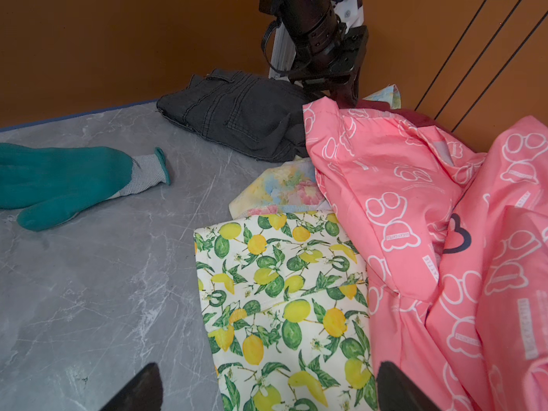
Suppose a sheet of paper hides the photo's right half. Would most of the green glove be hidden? no
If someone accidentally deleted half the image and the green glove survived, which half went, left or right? right
